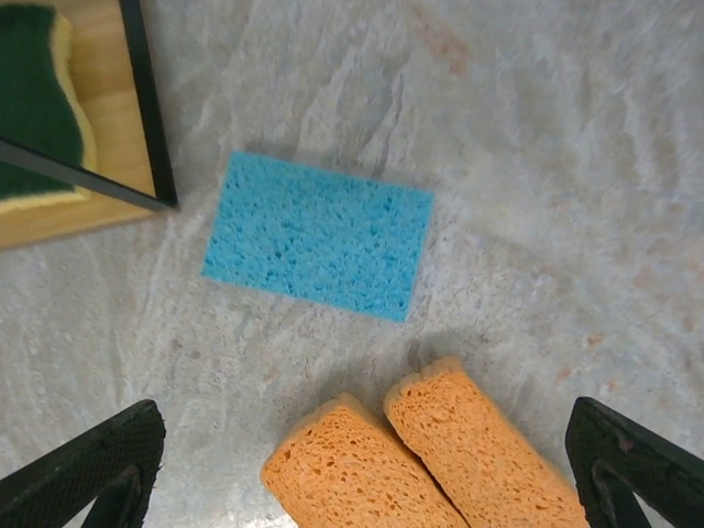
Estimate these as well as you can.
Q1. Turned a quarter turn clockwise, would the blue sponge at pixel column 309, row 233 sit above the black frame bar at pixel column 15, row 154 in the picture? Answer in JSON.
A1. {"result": "no"}

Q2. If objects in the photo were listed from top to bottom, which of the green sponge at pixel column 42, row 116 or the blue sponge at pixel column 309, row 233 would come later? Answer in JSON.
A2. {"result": "the blue sponge"}

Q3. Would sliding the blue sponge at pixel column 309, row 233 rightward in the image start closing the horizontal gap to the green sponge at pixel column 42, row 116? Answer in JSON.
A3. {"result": "no"}

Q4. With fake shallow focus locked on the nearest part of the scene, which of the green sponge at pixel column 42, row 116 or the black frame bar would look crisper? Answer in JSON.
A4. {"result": "the black frame bar"}

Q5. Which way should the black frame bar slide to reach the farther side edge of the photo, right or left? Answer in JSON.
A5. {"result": "right"}

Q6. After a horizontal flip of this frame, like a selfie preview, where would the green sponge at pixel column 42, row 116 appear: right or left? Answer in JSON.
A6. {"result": "right"}

